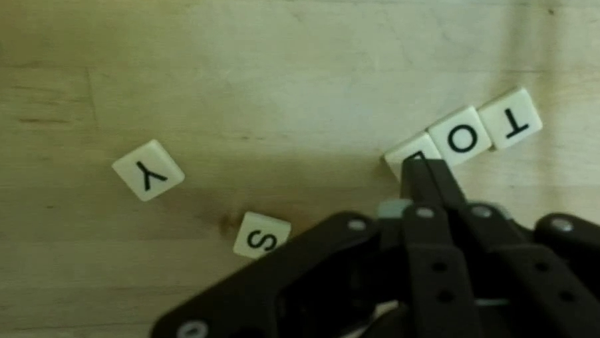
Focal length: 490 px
Operator: So which is further, the point at (421, 332) or the point at (247, 223)?
Robot: The point at (247, 223)
Operator: Quick sanity check: the point at (279, 54) more than 90 mm out from the camera?
Robot: Yes
Operator: Determine the distance from the point at (421, 332) to the point at (144, 87). Report lengths in millimeters.
Robot: 131 mm
Operator: For this image, is the point at (463, 80) less than 290 mm away from the camera?
Robot: Yes
Operator: What's the 3D distance the point at (128, 300) to the point at (80, 303) in millimeters?
Robot: 19 mm
Operator: How far does the camera sit from the point at (128, 300) in millimeters?
Robot: 213 mm
